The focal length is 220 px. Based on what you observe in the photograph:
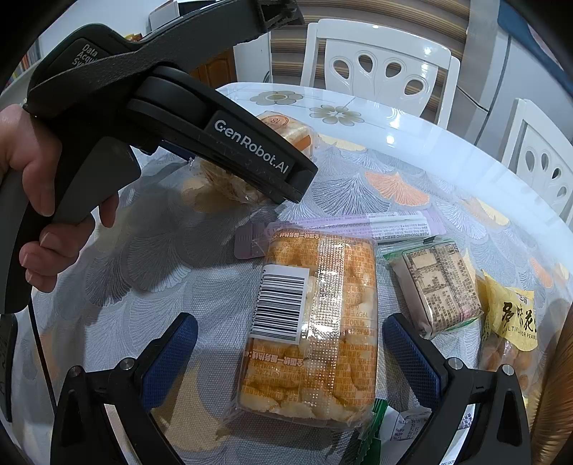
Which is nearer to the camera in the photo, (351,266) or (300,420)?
(300,420)

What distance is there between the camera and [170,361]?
78mm

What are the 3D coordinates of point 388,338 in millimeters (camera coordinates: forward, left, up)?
(105, -56, -49)

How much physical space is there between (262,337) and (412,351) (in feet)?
0.22

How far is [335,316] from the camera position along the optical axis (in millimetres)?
89

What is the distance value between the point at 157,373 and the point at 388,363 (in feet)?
0.37

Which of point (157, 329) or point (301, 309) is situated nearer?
point (301, 309)

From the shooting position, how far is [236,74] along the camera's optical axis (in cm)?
114.2

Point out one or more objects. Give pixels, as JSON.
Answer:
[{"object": "long purple packet", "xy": [376, 223]}, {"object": "yellow peanut bag", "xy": [512, 318]}, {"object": "small green-edged snack bar", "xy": [442, 286]}]

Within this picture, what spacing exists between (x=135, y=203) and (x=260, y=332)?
7.17 inches

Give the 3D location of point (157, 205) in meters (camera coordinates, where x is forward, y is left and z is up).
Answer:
(0.171, 0.116, 0.040)

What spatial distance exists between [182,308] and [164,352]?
49 millimetres

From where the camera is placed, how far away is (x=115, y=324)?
0.11 metres

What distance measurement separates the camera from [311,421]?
0.07m

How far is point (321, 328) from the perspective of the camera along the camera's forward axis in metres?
0.09

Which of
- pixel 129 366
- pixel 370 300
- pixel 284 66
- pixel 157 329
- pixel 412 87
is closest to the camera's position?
pixel 129 366

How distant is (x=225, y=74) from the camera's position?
41.63 inches

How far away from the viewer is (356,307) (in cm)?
9.0
